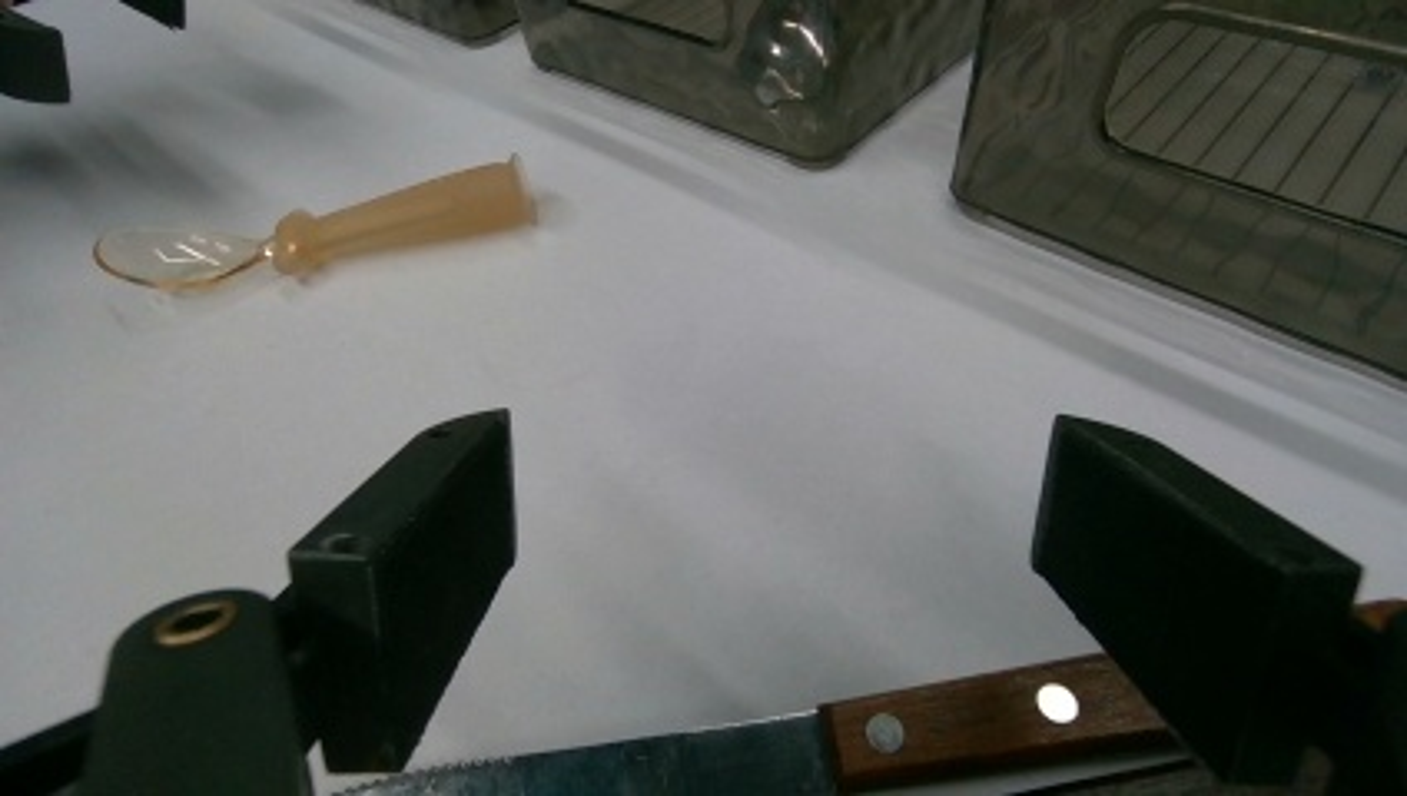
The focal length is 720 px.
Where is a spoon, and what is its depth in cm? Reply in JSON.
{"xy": [476, 200], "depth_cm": 21.7}
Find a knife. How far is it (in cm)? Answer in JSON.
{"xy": [1063, 711], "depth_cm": 11.2}
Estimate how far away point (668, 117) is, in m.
0.256
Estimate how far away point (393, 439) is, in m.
0.175
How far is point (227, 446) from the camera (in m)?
0.181
